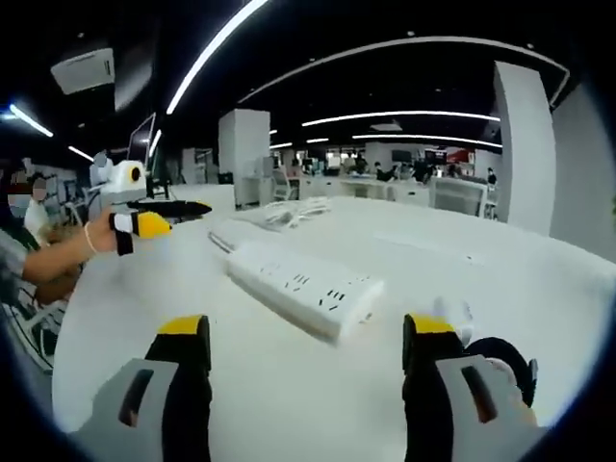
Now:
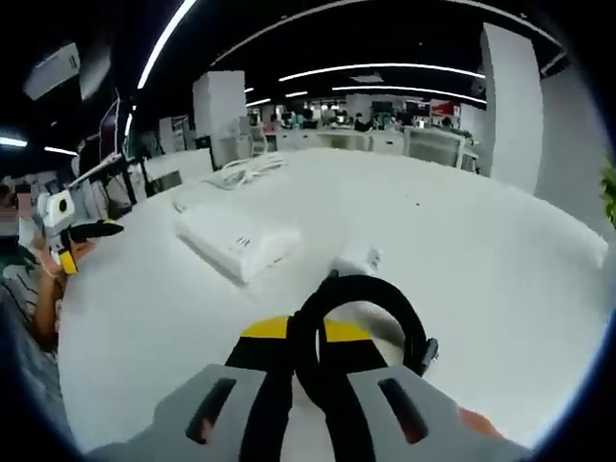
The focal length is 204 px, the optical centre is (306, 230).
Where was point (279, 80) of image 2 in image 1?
[302, 125]
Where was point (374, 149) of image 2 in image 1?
[398, 200]
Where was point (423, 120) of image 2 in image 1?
[440, 169]
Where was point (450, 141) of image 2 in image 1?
[474, 191]
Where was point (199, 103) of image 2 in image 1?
[224, 139]
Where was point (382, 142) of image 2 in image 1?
[405, 193]
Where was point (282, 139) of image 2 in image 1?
[306, 184]
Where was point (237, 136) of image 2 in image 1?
[260, 176]
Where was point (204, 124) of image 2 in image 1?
[228, 160]
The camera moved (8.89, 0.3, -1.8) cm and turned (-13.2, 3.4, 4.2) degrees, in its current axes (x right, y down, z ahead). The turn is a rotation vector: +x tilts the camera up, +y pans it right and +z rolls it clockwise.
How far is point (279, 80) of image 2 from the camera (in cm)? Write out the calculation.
Match in image 1: (302, 125)
Lens distortion: too large to triangulate
Estimated depth ≈ 429.4 cm
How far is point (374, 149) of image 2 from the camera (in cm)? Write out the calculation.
Match in image 1: (398, 200)
Lens distortion: too large to triangulate
Estimated depth ≈ 206.1 cm
